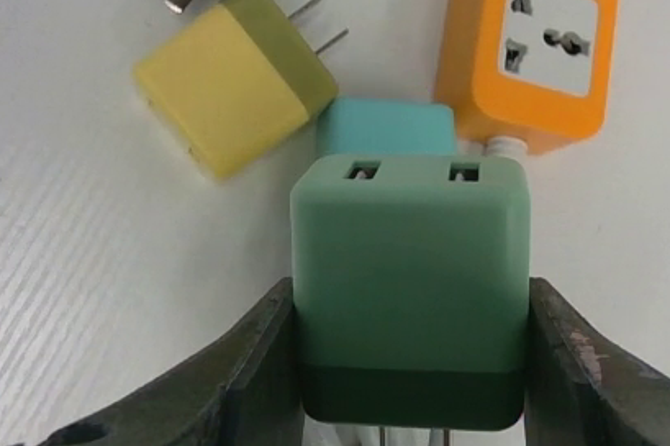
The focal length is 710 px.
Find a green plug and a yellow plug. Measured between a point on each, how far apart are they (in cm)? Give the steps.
Green plug: at (411, 223), depth ≈ 11.6 cm
Yellow plug: at (238, 84), depth ≈ 19.9 cm
Gap in the image plane ≈ 6.3 cm
Depth gap = 19.9 − 11.6 = 8.3 cm
Distance = √(gap in the image plane² + depth gap²) = √(6.3² + 8.3²) = 10.4 cm
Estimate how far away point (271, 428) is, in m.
0.100
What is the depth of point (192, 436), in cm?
7.2
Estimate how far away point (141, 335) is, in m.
0.208
